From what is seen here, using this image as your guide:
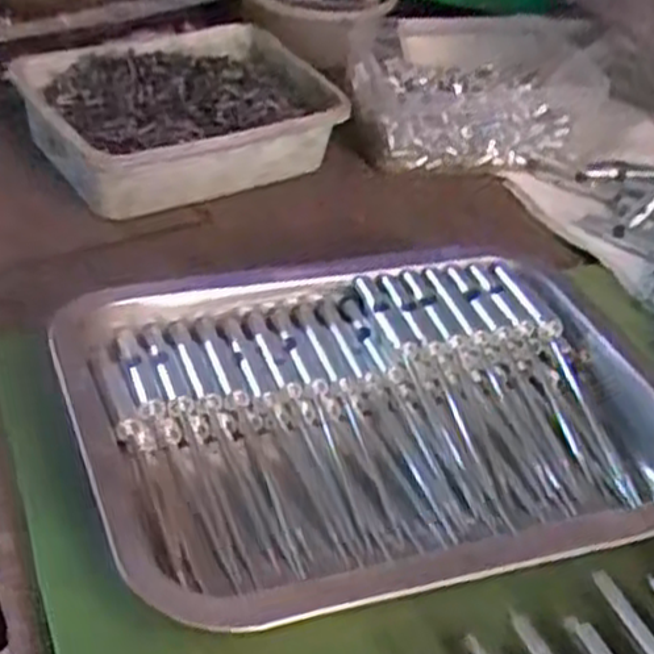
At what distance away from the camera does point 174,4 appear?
744 mm

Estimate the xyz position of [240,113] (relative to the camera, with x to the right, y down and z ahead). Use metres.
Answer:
(-0.053, -0.127, 0.592)

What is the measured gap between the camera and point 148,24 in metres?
0.70

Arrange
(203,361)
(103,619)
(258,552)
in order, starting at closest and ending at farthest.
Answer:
(103,619) → (258,552) → (203,361)

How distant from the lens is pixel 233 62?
63.7 centimetres

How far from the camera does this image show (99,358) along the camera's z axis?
41.1 cm

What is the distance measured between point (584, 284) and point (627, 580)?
0.20 metres

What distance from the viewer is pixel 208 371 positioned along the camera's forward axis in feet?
1.38

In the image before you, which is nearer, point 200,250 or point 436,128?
point 200,250

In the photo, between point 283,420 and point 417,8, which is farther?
point 417,8

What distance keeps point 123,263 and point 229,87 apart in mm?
141

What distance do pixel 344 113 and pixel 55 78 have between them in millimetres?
173

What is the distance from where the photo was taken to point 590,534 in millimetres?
362

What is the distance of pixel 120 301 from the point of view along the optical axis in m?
0.43

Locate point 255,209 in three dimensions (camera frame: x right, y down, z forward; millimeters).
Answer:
(-44, -71, 594)

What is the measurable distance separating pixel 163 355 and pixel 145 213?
6.02 inches

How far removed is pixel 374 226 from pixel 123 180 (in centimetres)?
17.0

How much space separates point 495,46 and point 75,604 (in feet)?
1.71

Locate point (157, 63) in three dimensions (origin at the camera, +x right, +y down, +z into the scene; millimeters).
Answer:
(-108, -165, 617)

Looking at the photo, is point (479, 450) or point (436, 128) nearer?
point (479, 450)

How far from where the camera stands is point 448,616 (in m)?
0.37

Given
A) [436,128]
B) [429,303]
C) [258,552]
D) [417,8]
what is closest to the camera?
[258,552]

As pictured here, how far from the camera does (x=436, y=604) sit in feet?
1.21
